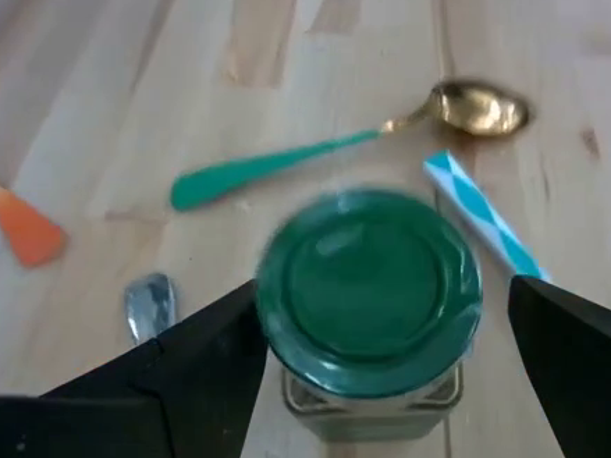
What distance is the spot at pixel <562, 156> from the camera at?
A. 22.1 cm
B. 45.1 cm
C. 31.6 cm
A.
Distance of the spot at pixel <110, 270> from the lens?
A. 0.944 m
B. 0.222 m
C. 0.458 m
B.
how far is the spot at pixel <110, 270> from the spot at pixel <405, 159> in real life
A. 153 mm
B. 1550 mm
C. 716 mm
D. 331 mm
A.
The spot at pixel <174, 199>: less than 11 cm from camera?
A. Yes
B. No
B.
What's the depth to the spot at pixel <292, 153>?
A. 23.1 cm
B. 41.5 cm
A.
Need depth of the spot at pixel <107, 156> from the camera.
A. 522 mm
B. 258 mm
B.
